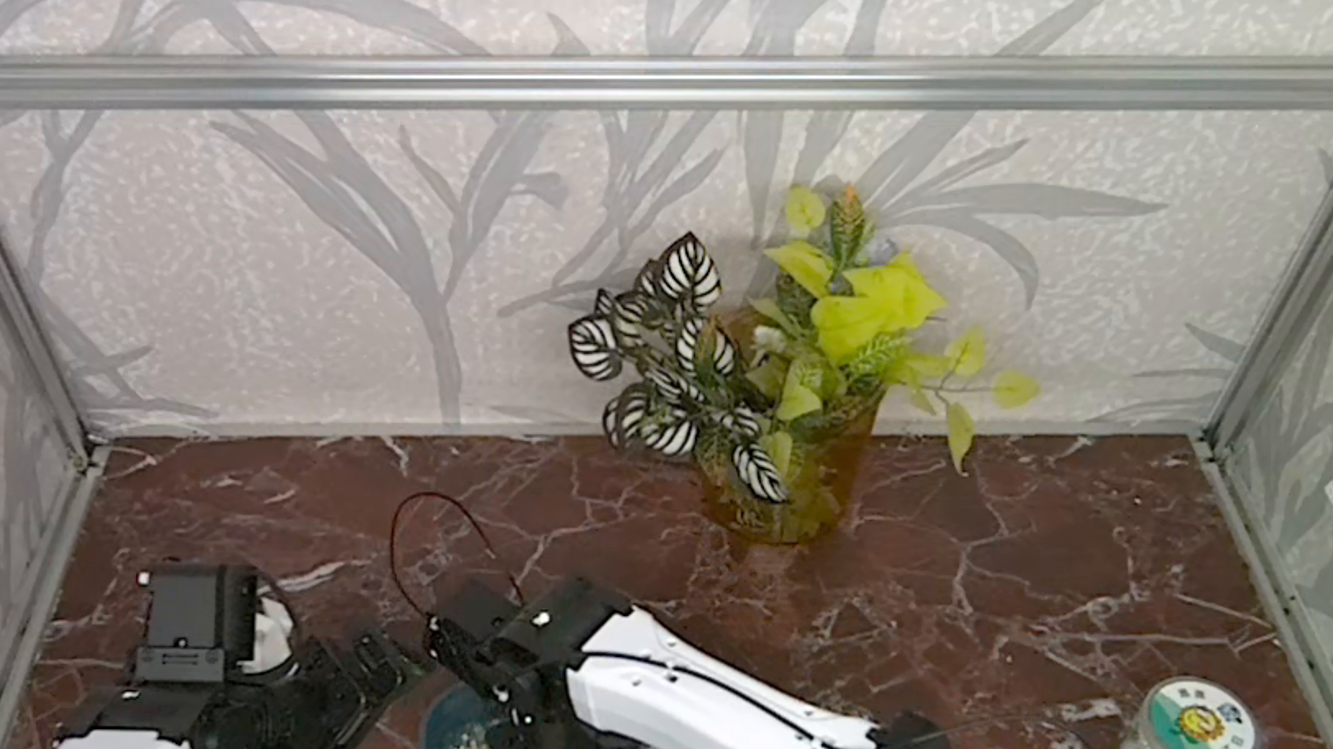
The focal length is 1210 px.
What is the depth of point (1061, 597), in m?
1.106
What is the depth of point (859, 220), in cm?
102.8
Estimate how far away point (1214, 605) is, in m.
1.102
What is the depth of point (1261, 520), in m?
1.214
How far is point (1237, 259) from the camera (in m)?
1.121
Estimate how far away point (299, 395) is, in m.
1.237
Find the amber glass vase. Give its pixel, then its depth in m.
(815, 464), 1.184 m
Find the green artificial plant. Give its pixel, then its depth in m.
(792, 384), 0.969 m
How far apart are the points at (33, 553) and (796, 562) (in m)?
0.747
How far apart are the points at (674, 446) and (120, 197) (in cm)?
53.3
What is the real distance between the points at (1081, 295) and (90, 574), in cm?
97.3
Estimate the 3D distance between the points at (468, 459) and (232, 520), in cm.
23.6
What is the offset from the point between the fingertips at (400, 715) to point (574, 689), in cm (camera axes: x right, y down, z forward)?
13.0, -4.1, -17.2
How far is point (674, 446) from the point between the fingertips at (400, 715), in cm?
31.7
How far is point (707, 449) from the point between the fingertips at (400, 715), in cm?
32.7
